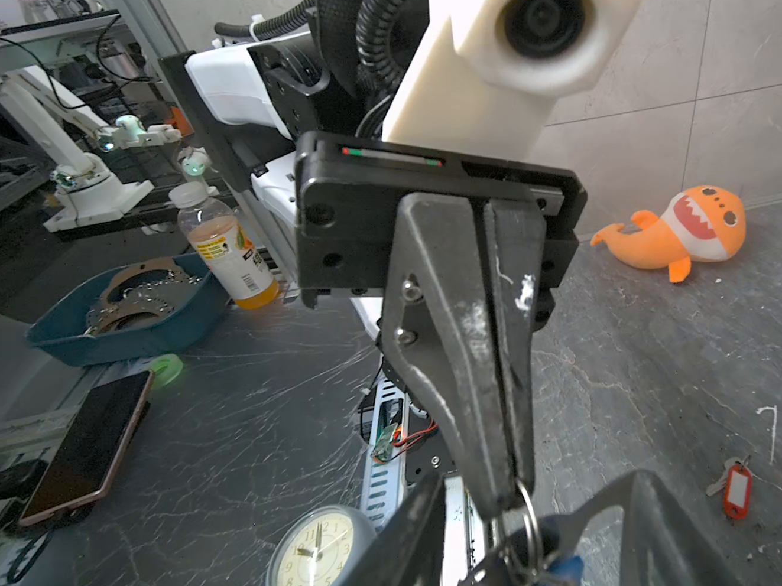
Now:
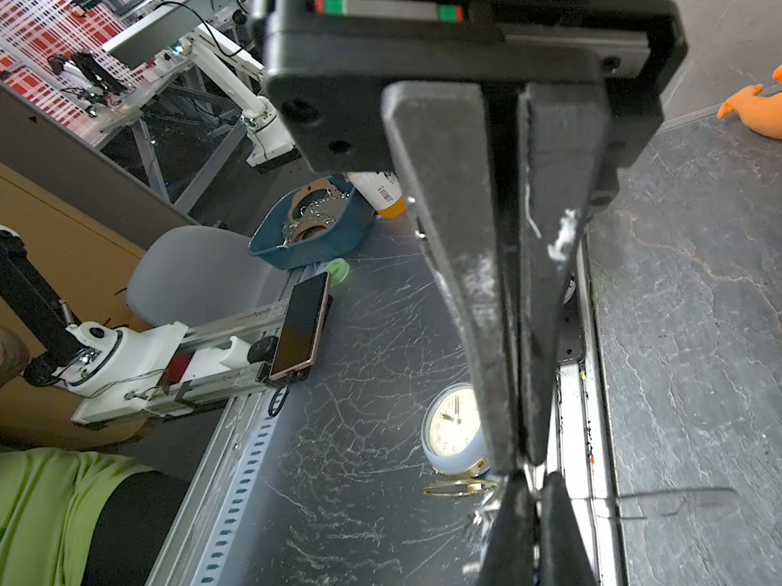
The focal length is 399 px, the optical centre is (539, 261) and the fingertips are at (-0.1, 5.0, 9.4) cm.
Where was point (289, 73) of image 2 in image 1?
[326, 180]
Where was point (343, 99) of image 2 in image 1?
[358, 208]
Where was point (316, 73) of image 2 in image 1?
[347, 182]
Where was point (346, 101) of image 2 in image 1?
[360, 209]
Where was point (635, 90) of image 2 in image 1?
[556, 223]
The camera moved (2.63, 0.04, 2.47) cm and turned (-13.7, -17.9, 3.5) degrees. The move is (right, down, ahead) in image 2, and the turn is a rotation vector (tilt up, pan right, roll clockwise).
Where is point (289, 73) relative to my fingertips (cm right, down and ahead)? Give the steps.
Same point in image 1: (326, 180)
Lens distortion: small
Corrected for the turn = (326, 180) rotated by (13.7, 17.9, -3.5) degrees = (451, 98)
Shift in x = 451 − 289 = 162 px
Pixels from centre = 451 − 539 = -88 px
Depth = (focal length × move right − pixels from centre × move ahead) / shift = (399 × 2.63 − (-88) × 2.47) / 162 = (1049.37 − (-217.36)) / 162 = 1266.73 / 162 = 7.8 cm
Right of the camera ≈ -4.9 cm
Down from the camera ≈ -3.5 cm
Offset = (right, down, depth) − fingertips = (-4.9, -3.5, 7.8) − (-0.1, 5.0, 9.4) = (-4.8, -8.5, -1.6) cm
Between the fingers? no
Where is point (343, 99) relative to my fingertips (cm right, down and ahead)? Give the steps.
Same point in image 1: (358, 208)
Lens distortion: small
Corrected for the turn = (358, 208) rotated by (13.7, 17.9, -3.5) degrees = (482, 122)
Shift in x = 482 − 343 = 139 px
Pixels from centre = 482 − 539 = -57 px
Depth = (focal length × move right − pixels from centre × move ahead) / shift = (399 × 2.63 − (-57) × 2.47) / 139 = (1049.37 − (-140.79)) / 139 = 1190.16 / 139 = 8.6 cm
Right of the camera ≈ -4.2 cm
Down from the camera ≈ -3.3 cm
Offset = (right, down, depth) − fingertips = (-4.2, -3.3, 8.6) − (-0.1, 5.0, 9.4) = (-4.1, -8.3, -0.8) cm
Between the fingers? no
